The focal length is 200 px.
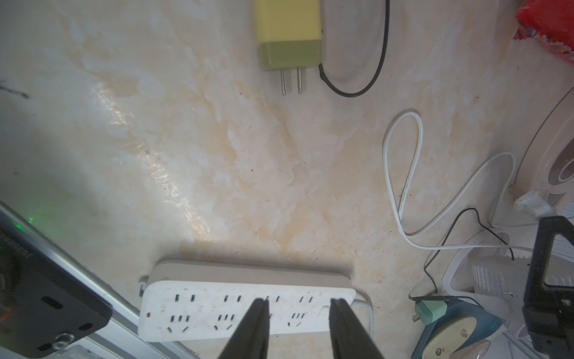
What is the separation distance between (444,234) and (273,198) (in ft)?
0.953

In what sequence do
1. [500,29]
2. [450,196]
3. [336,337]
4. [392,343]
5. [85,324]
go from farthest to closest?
1. [392,343]
2. [450,196]
3. [500,29]
4. [85,324]
5. [336,337]

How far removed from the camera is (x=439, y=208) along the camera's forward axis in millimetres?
282

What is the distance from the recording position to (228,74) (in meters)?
0.144

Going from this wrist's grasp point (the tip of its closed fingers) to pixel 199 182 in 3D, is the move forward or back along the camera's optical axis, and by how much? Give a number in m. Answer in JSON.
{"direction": "forward", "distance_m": 0.073}

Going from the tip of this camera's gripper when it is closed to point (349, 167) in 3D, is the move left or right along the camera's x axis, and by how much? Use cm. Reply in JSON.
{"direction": "right", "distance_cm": 6.3}

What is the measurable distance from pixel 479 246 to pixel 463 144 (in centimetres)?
20.8

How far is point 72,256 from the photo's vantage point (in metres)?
0.157

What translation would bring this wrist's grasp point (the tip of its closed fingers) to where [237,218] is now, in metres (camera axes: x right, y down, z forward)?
(-0.051, -0.019, 0.098)

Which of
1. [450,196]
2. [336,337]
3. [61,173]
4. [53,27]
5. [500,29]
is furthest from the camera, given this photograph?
[450,196]

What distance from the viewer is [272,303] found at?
0.220 metres

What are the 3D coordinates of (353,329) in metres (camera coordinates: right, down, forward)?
(0.022, 0.047, 0.069)

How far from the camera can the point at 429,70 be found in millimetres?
192

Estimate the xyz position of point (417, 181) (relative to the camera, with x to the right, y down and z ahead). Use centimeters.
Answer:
(15.7, -0.3, 24.8)

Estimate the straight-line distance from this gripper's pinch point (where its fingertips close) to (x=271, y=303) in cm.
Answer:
14.6

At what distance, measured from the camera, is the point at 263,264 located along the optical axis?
9.00 inches

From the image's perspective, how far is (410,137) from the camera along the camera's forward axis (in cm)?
21.7

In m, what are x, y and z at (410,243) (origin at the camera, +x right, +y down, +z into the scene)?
(0.173, 0.080, 0.288)

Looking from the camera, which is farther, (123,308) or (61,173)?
(123,308)

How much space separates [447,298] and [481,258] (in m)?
0.107

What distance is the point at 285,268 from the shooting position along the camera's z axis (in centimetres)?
24.0

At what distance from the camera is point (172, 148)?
151 mm

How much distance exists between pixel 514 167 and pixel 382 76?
27.0 cm

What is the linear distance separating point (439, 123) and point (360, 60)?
4.87 inches

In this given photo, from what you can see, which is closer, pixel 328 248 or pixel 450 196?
pixel 328 248

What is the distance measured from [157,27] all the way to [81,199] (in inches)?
4.88

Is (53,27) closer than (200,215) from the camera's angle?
Yes
